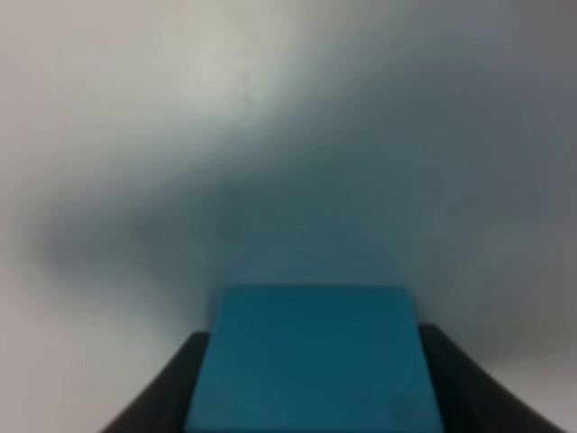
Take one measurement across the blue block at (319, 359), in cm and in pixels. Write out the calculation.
True size ≈ 4.0 cm
Edges: (205, 359), (424, 359)
Apparent size = 424 - 205 = 219 px
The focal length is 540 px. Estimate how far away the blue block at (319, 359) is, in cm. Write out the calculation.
Distance from the camera = focal length × true size / apparent size = 540 × 4.0 / 219 = 9.9 cm
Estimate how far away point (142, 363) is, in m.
0.129
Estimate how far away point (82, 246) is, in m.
0.116
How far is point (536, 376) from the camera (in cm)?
12.1
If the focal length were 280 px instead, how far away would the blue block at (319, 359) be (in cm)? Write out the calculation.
Distance from the camera = focal length × true size / apparent size = 280 × 4.0 / 219 = 5.1 cm
